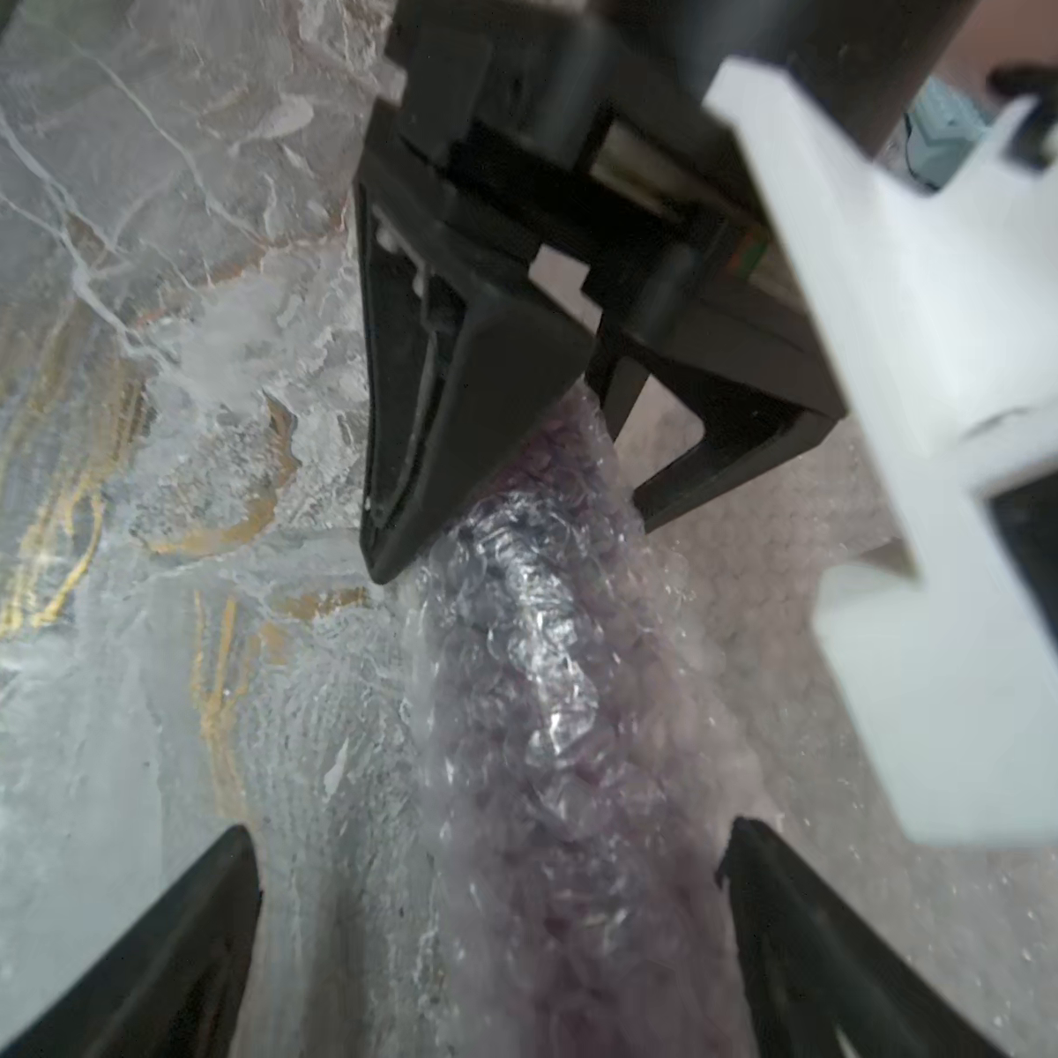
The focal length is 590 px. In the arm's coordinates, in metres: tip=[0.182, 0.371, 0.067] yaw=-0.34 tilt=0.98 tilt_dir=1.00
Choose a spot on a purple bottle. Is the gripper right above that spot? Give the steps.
Purple bottle: pixel (560, 915)
Going straight down, the gripper lands at: (431, 855)
Offset right in the picture ≈ 0.009 m
Offset up in the picture ≈ -0.007 m
Picture right, in the arm's axes = (cos(yaw), sin(yaw)) = (cos(-0.34), sin(-0.34)) = (0.943, -0.333)
Picture up, in the arm's axes = (-sin(yaw), cos(yaw)) = (0.333, 0.943)
Move = offset right · picture right + offset up · picture up = 0.009 · (0.943, -0.333) + (-0.007) · (0.333, 0.943) = (0.006, -0.010) m
New position = tip + move = (0.182, 0.371) + (0.006, -0.010) = (0.188, 0.361) m
Distance to move = √(0.006² + (-0.010)²) = 0.012 m
Lined up (within 0.02 m)? 0.012 < 0.02, so yes
